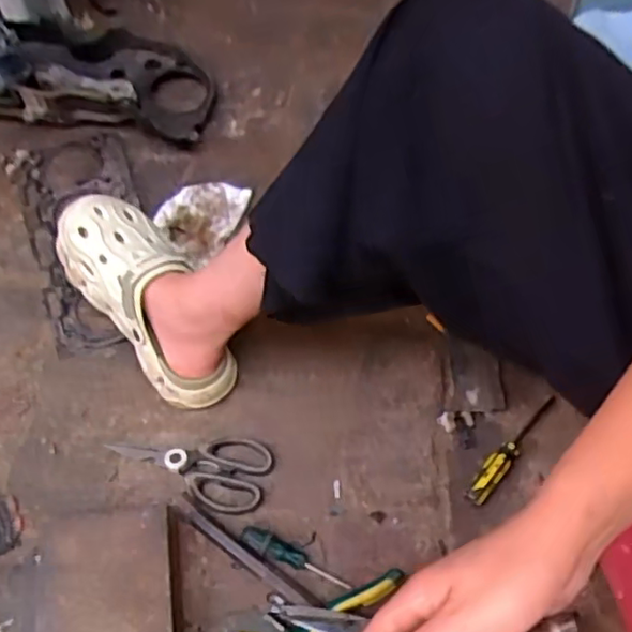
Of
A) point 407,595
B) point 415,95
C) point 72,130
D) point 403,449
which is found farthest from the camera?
point 72,130

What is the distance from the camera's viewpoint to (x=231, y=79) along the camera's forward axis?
1.05 m

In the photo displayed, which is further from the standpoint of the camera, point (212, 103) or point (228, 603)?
point (212, 103)

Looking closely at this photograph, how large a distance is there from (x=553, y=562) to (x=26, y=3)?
113.7cm

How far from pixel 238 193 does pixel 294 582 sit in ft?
1.64

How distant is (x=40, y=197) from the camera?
957mm

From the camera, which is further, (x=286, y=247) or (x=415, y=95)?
(x=286, y=247)

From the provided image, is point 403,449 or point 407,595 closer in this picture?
point 407,595

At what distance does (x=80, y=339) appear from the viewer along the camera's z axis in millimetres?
833

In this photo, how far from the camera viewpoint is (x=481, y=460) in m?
0.75

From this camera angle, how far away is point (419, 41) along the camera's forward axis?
0.47 meters

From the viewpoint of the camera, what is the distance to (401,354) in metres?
0.82

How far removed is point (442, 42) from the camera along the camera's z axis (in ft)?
1.53

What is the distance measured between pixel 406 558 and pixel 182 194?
0.52 metres

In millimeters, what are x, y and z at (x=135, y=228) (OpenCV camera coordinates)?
(-196, -94, 793)

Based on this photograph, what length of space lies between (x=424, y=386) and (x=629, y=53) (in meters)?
0.38

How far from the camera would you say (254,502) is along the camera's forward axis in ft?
2.38

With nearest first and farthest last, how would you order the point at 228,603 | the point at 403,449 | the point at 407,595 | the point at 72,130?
1. the point at 407,595
2. the point at 228,603
3. the point at 403,449
4. the point at 72,130

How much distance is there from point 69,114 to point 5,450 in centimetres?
46.7

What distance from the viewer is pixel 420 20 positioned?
0.46 meters

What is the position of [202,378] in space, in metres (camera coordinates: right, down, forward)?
(-0.119, 0.067, 0.753)

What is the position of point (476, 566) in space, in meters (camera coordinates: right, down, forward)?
(0.079, 0.124, 0.341)

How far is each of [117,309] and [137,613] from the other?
31.4 cm
